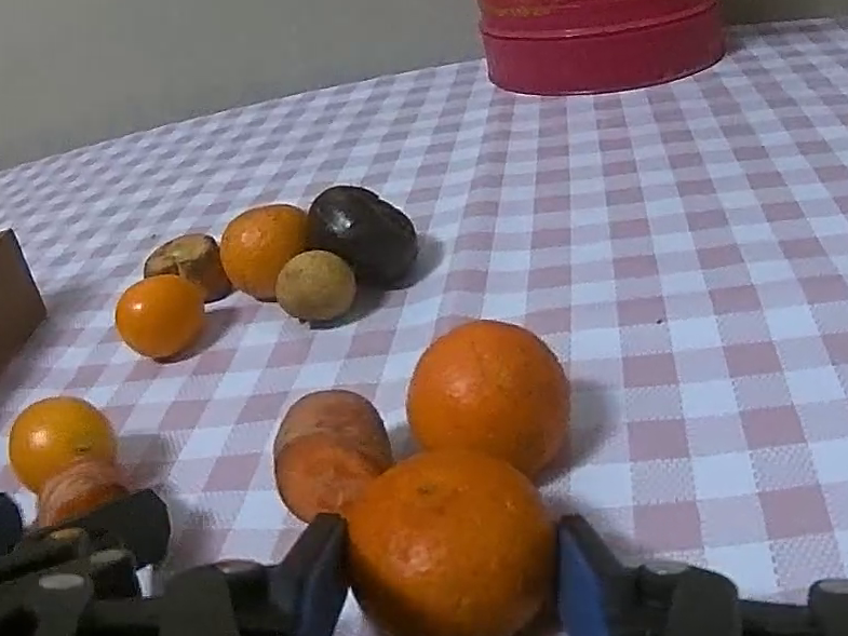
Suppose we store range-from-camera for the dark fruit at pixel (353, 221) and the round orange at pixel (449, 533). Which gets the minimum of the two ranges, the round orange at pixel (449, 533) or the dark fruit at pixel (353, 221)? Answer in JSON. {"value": "the round orange"}
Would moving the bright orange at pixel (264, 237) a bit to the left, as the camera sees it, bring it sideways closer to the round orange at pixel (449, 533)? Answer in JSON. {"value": "no"}
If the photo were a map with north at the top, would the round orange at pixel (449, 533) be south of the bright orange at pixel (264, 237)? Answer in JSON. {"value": "yes"}
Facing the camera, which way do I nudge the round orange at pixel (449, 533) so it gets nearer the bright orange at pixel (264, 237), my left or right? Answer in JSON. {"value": "right"}
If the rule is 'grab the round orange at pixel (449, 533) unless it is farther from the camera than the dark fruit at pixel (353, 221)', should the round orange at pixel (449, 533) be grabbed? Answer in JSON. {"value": "yes"}
